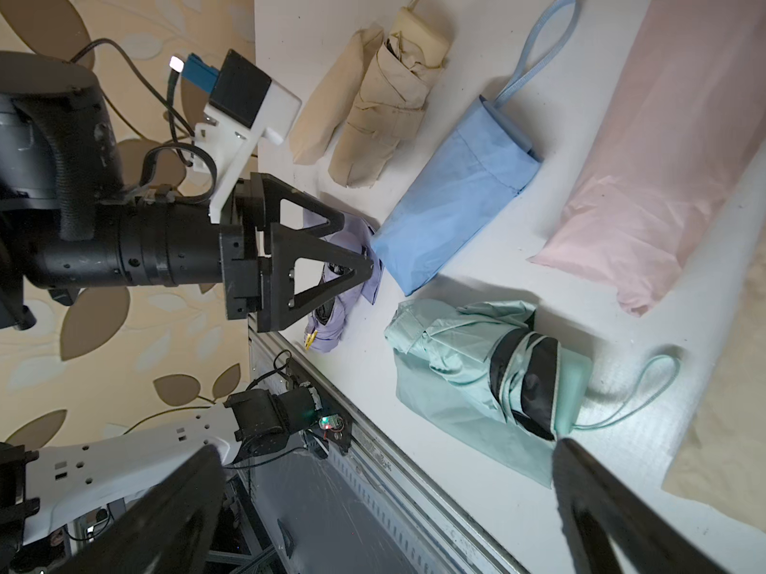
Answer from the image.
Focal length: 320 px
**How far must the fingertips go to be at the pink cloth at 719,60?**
Around 0.215 metres, I'd say.

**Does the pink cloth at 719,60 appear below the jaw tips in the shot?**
No.

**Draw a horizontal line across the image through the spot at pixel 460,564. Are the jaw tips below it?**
No.

